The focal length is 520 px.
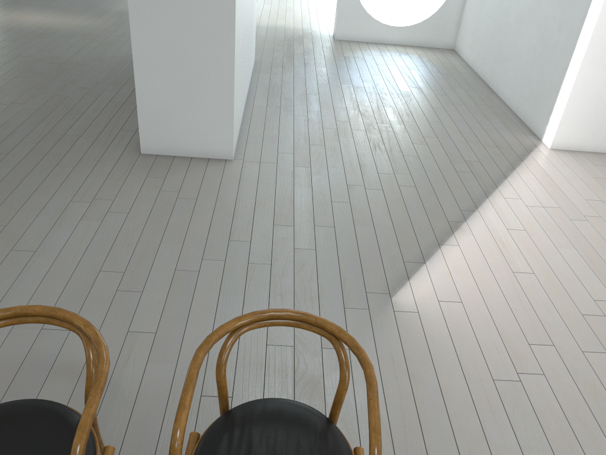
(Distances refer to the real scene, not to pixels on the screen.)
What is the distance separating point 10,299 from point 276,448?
1.76m

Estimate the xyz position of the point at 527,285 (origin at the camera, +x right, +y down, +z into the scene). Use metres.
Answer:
(1.30, 0.43, 3.03)

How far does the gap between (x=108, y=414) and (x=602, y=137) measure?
4.60 metres

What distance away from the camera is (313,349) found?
2.47 meters

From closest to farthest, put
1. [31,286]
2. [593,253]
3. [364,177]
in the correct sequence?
[31,286], [593,253], [364,177]

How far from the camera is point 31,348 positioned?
7.68ft

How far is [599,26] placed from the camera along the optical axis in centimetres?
421

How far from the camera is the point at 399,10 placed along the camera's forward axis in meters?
9.78

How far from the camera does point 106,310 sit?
2578mm

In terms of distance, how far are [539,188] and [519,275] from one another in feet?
4.11

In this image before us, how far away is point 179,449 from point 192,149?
297 centimetres

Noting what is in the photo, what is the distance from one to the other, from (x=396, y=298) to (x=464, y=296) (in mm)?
392

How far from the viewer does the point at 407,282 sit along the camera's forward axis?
9.72 ft

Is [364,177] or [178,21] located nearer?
[178,21]

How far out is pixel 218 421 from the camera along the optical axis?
1557mm

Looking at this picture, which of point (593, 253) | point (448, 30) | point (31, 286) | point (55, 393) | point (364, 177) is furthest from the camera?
point (448, 30)

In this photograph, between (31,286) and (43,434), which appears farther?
(31,286)

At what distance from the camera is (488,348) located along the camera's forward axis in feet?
8.47

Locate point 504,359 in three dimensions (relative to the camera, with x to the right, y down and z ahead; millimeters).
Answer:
(970, 710, 2526)

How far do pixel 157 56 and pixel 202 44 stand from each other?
13.1 inches

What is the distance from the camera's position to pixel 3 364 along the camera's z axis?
225 cm

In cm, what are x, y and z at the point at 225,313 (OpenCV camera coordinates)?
(-39, 51, 263)

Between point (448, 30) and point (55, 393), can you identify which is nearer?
point (55, 393)
